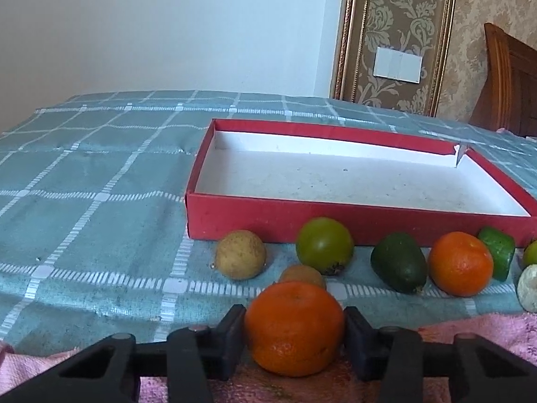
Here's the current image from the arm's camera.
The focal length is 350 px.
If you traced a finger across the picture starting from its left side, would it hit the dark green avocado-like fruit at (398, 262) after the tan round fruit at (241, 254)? Yes
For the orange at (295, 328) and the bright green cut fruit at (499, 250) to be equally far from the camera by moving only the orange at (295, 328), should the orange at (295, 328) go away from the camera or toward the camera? Away from the camera
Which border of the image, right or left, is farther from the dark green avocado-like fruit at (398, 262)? Left
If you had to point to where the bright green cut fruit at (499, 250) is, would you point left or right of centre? Right
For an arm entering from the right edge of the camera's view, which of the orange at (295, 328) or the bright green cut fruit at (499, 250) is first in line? The bright green cut fruit
